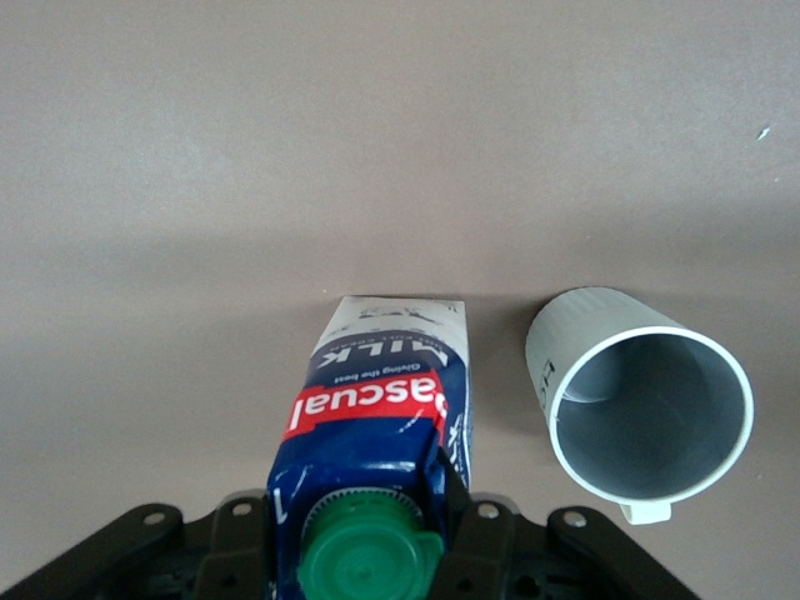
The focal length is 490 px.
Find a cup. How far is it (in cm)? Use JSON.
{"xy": [645, 400], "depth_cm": 27.0}
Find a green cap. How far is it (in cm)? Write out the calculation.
Location: (368, 550)
Edge pixels: (304, 545), (443, 545)
Apparent size = 443 - 304 = 139 px
Real size ≈ 3.4 cm
Depth = focal length · real size / apparent size = 490 · 3.4 / 139 = 12.0 cm
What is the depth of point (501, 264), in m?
0.286
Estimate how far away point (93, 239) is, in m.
0.310
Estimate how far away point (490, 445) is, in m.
0.315
